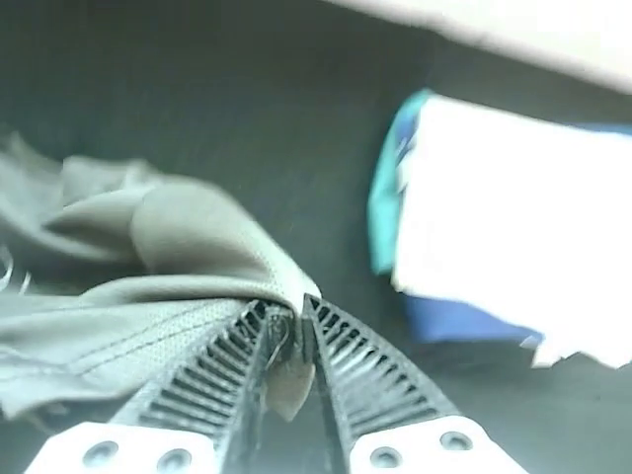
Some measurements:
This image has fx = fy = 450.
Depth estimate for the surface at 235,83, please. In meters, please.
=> ~0.334 meters
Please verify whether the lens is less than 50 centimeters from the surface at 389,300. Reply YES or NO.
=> YES
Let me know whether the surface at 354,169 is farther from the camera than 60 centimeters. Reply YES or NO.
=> NO
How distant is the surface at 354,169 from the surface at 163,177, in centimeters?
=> ~13.3 centimeters
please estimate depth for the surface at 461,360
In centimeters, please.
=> ~29.6 centimeters
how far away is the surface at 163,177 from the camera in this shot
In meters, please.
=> ~0.298 meters
